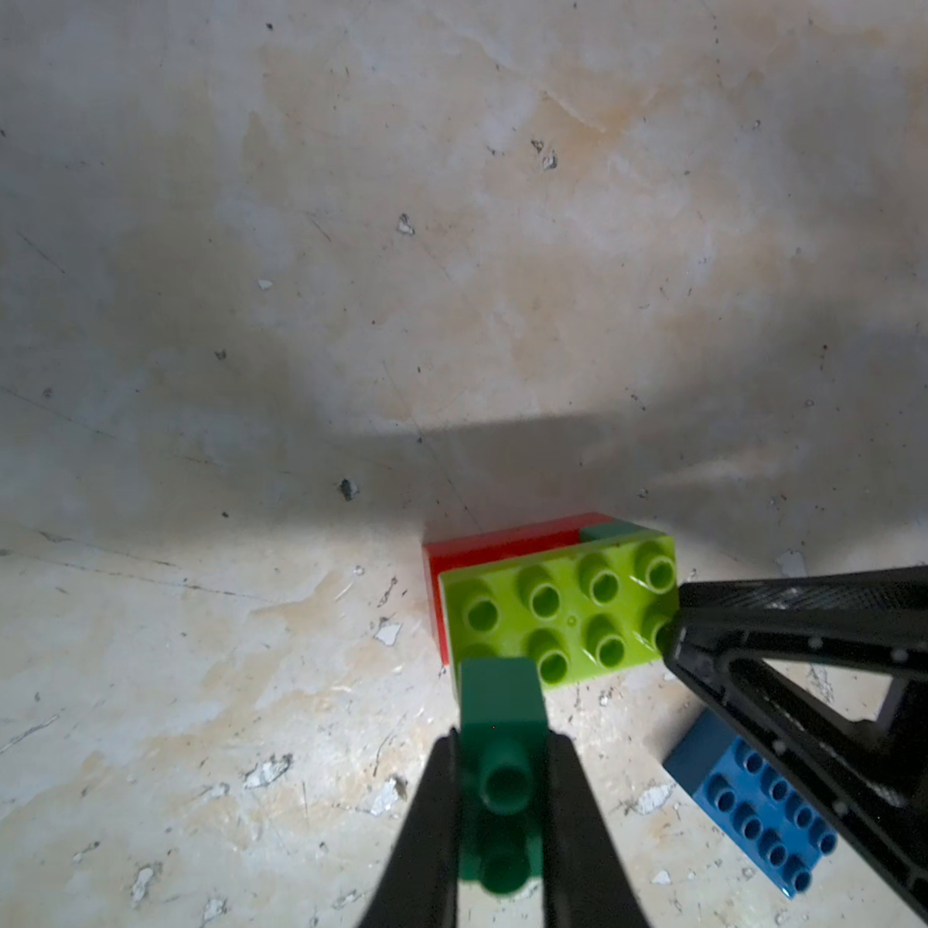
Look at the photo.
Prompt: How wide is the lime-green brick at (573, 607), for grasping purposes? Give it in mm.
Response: 34

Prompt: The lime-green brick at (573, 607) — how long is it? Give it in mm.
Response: 63

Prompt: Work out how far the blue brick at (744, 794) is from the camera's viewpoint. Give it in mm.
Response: 186

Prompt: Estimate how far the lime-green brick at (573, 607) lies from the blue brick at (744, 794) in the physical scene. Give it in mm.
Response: 111

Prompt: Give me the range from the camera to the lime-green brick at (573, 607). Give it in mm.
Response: 139

